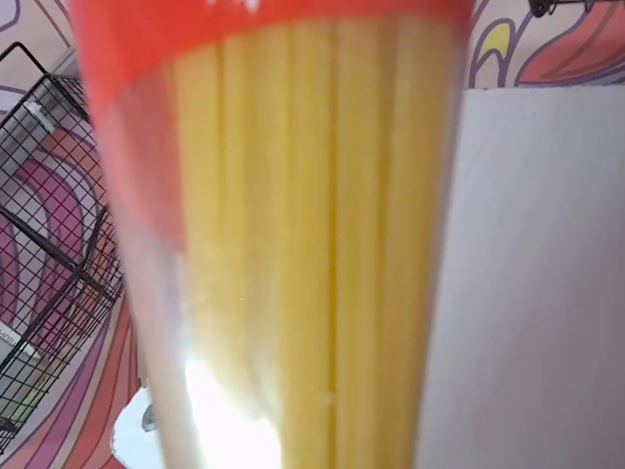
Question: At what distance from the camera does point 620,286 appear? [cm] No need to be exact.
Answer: 15 cm

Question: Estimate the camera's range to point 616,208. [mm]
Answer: 170 mm

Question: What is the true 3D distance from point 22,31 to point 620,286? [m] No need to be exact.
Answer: 0.52 m

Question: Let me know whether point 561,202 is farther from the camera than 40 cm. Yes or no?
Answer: No

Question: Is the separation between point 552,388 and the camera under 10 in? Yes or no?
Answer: Yes

